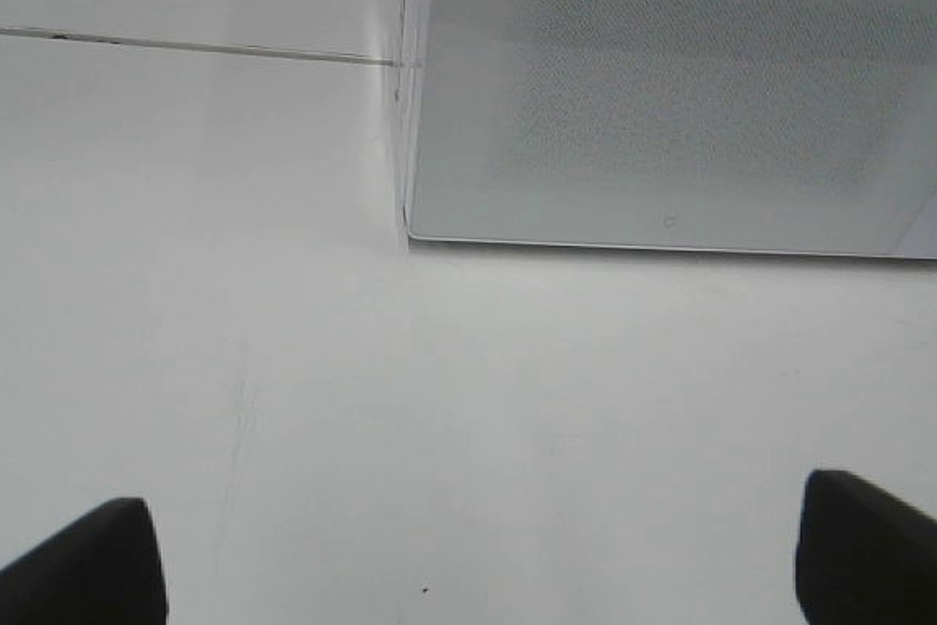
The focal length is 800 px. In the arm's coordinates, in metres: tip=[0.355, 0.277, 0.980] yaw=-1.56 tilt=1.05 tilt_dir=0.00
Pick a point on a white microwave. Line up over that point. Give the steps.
White microwave: at (701, 121)
Spot straight below the gripper: below the picture
Error right in the picture ≈ 0.120 m
Error up in the picture ≈ 0.310 m
Picture right, in the arm's axes = (cos(yaw), sin(yaw)) = (cos(-1.56), sin(-1.56)) = (0.011, -1.000)
Picture up, in the arm's axes = (-sin(yaw), cos(yaw)) = (1.000, 0.011)
Move = error right · picture right + error up · picture up = 0.120 · (0.011, -1.000) + 0.310 · (1.000, 0.011) = (0.311, -0.117) m
Target = tip + move = (0.355, 0.277) + (0.311, -0.117) = (0.666, 0.160) m
Length of the move = √(0.311² + (-0.117)²) = 0.332 m
Already lined up (within 0.02 m)? 0.332 ≥ 0.02, so no
